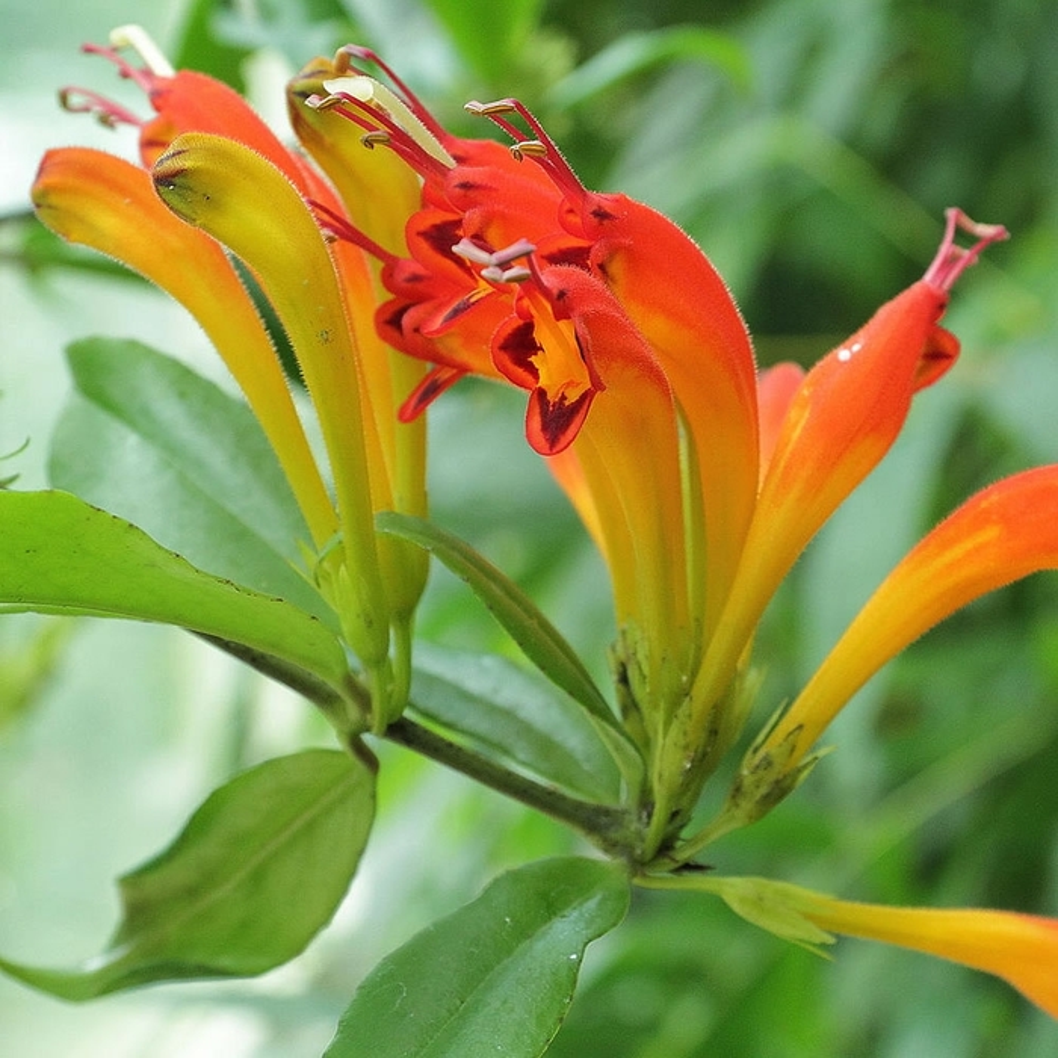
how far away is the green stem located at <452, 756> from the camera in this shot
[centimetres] 21.5 cm
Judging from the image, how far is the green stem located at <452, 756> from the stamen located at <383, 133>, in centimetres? 6.6 cm
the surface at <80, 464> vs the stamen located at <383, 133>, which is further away the surface at <80, 464>
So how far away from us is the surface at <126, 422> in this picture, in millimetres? 245 mm
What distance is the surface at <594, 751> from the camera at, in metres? 0.237 m
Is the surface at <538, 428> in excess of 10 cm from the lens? yes
